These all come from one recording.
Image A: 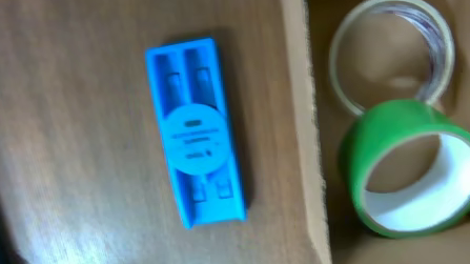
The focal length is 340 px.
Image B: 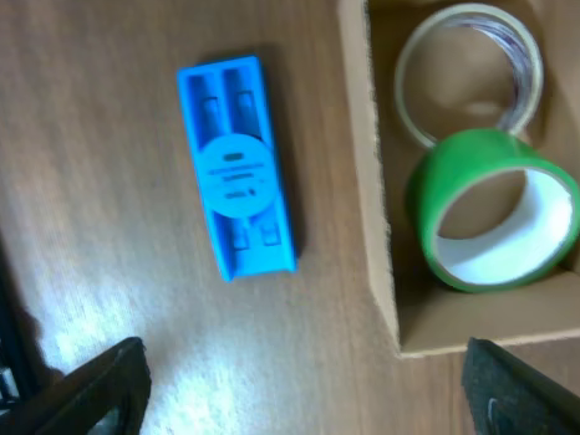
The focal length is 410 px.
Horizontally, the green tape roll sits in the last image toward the right.
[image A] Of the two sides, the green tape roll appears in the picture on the right.
